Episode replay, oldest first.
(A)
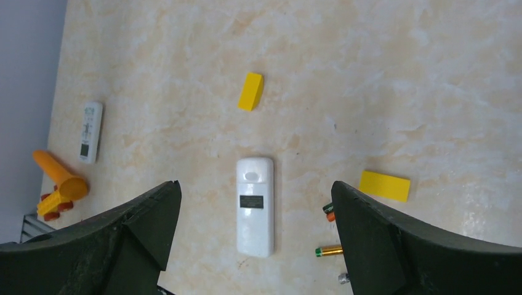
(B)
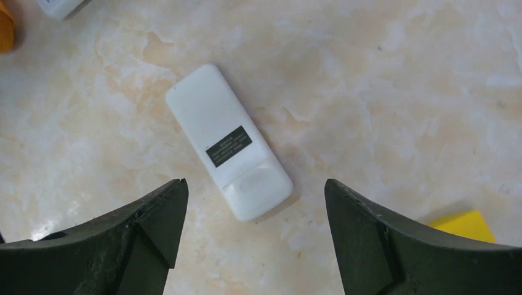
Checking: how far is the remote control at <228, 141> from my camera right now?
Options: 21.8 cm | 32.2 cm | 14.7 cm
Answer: 21.8 cm
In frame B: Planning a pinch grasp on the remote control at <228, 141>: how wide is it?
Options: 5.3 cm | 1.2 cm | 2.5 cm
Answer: 5.3 cm
